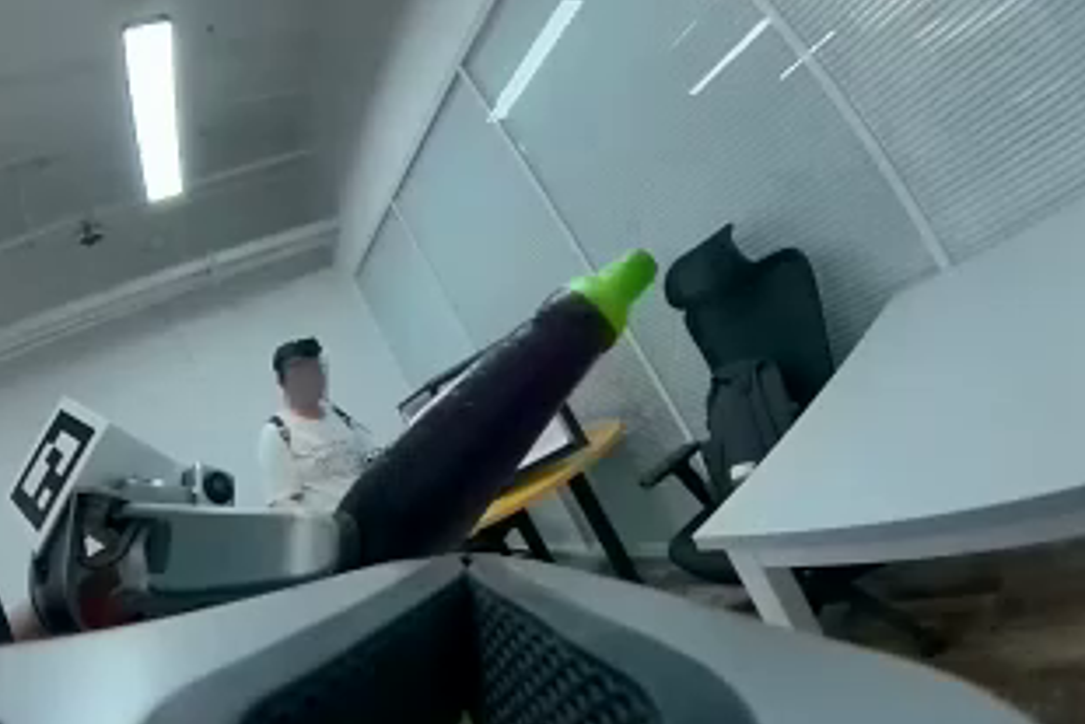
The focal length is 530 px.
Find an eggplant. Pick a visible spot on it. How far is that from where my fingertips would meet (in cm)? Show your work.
Where the fingertips would meet: pixel (451, 558), depth ≈ 10.7 cm
Eggplant: pixel (488, 389), depth ≈ 17.0 cm
Forward = object depth − fingertip depth = 17.0 − 10.7 = 6.3 cm
Right of the fingertips ≈ 0.8 cm
Down from the fingertips ≈ -2.7 cm
Distance = √(forward² + right² + down²) = √(6.3² + 0.8² + (-2.7)²) = 6.9 cm
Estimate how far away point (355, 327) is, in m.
4.166
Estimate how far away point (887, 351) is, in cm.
90.9
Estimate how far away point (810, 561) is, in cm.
57.8
